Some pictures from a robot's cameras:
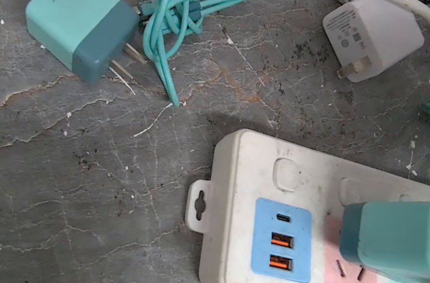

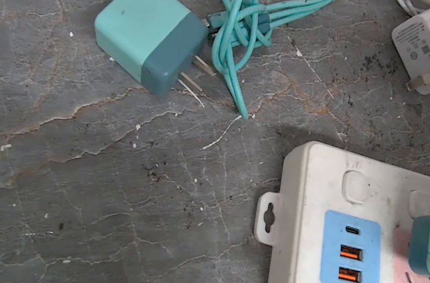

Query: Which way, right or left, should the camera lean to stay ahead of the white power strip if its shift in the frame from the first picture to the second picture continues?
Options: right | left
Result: right
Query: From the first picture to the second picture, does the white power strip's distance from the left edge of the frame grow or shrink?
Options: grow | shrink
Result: grow
